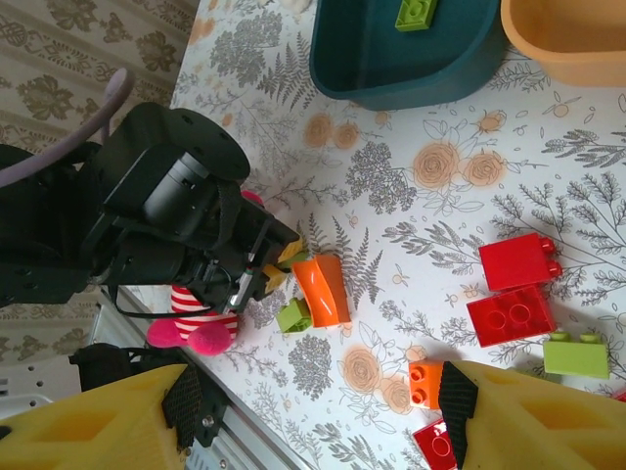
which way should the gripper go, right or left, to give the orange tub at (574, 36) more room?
left
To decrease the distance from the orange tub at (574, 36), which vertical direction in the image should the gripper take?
up
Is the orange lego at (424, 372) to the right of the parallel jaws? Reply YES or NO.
YES
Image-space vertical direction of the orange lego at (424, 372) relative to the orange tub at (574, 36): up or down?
down
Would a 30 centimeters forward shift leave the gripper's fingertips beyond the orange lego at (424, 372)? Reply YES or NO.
YES
